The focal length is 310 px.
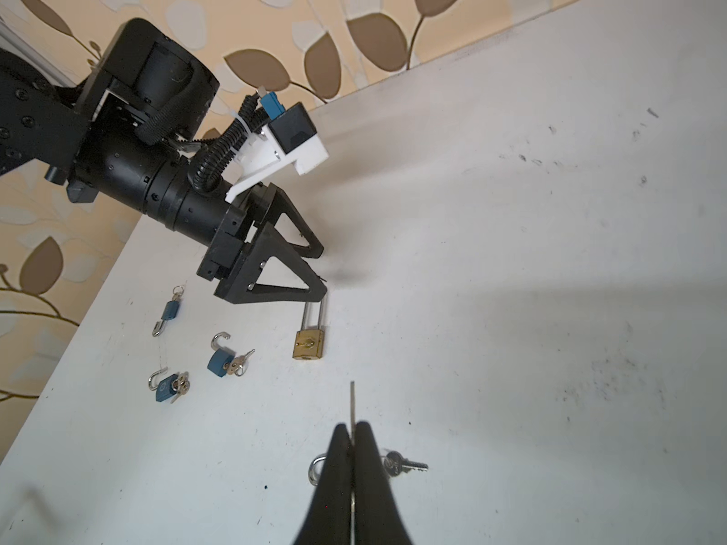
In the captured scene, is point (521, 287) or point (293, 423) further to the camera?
point (293, 423)

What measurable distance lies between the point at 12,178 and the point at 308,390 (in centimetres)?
73.6

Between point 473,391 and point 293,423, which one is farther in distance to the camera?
point 293,423

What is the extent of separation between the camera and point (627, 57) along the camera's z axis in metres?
0.30

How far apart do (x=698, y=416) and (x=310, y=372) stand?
0.877 feet

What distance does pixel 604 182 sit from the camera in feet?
0.83

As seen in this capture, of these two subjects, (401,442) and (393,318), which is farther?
(393,318)

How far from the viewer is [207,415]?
33.4 centimetres

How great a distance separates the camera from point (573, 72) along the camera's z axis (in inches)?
12.58

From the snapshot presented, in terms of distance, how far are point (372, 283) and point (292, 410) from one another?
0.14 metres

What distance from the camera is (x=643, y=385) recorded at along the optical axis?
19.1cm

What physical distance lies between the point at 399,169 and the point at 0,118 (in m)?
0.33

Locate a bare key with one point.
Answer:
[352,401]

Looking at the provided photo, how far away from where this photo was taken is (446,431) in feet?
0.74

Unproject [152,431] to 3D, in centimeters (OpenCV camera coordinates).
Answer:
(-25.4, 17.9, 36.3)

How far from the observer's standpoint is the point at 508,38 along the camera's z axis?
38.9cm

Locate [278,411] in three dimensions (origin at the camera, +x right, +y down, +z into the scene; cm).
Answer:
(-8.2, 12.6, 29.7)

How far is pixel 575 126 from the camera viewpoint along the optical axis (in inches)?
11.41
